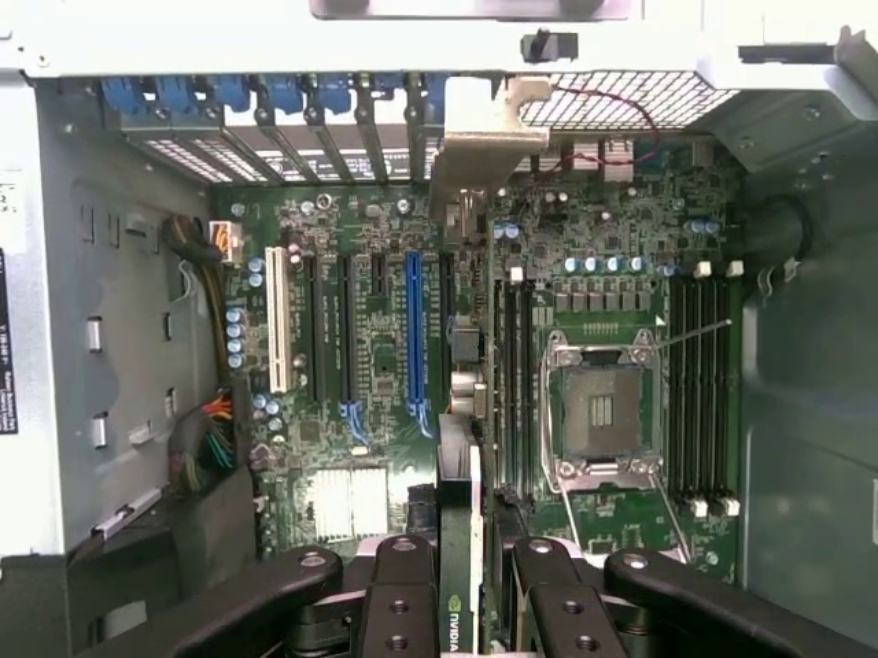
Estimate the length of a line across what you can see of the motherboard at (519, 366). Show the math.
Physical size ≈ 31.5 cm
Edges: (233, 374), (738, 360)
Size in the image = √((738 − 233)² + (374 − 360)²) = 505 px
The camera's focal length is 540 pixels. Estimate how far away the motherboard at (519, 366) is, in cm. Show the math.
Distance from the camera = focal length × physical size ÷ size in the image = 540 × 31.5 ÷ 505 = 33.7 cm
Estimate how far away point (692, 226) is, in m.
0.330
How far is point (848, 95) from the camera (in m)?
0.200
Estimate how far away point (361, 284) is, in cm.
33.1
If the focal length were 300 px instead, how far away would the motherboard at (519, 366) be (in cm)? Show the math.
Distance from the camera = focal length × physical size ÷ size in the image = 300 × 31.5 ÷ 505 = 18.7 cm
